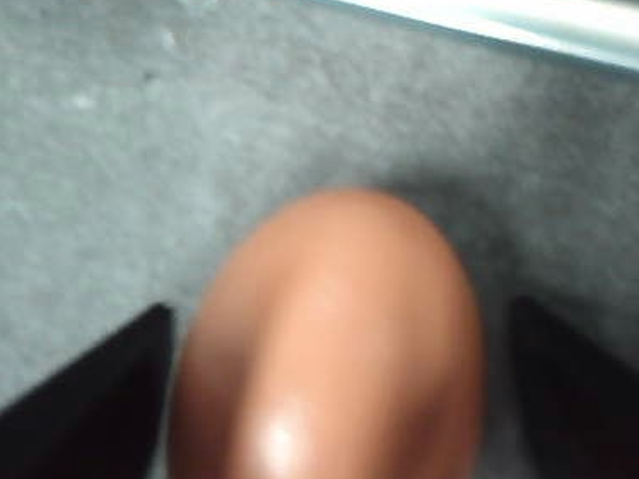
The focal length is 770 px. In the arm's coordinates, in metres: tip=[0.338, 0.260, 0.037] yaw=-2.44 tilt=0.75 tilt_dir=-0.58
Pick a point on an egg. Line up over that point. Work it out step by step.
Egg: at (330, 382)
Spot straight below the gripper: (344, 324)
Error right in the image ≈ 0.007 m
Error up in the image ≈ -0.010 m
Image right, in the arm's axes = (cos(yaw), sin(yaw)) = (cos(-2.44), sin(-2.44)) = (-0.764, -0.645)
Image up, in the arm's axes = (-sin(yaw), cos(yaw)) = (0.645, -0.764)
Move = error right × image right + error up × image up = 0.007 × (-0.764, -0.645) + (-0.010) × (0.645, -0.764) = (-0.012, 0.003) m
New position = tip + move = (0.338, 0.260) + (-0.012, 0.003) = (0.326, 0.263) m
Length of the move = √((-0.012)² + 0.003²) = 0.012 m
Already lined up (within 0.02 m)? 0.012 < 0.02, so yes
